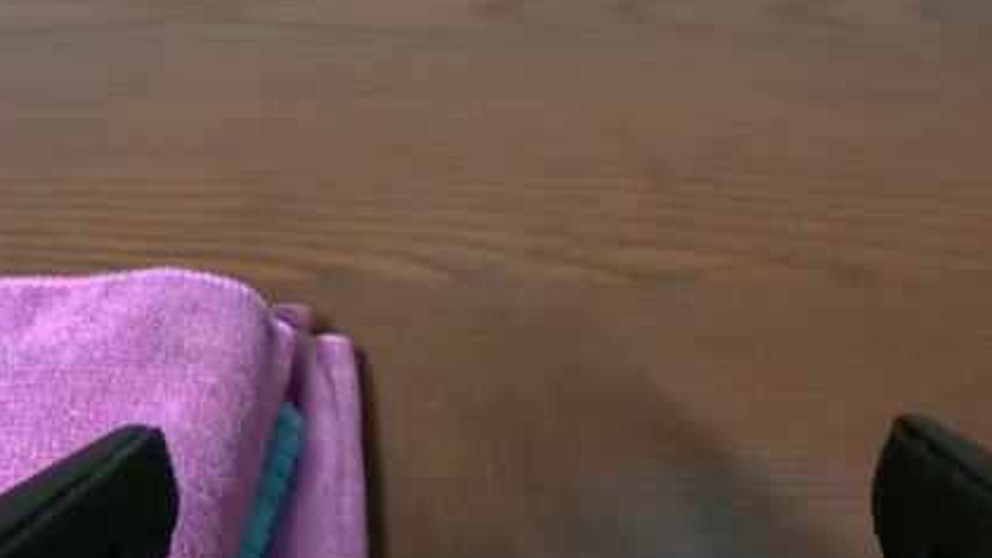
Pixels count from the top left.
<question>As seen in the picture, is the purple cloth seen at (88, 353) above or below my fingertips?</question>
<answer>above</answer>
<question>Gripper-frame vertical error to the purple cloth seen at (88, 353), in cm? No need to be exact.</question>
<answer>down 5</answer>
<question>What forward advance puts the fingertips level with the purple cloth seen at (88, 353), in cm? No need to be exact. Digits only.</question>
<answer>8</answer>
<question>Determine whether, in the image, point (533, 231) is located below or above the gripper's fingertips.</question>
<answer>above</answer>
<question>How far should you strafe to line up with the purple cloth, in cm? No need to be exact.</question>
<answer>left 11</answer>
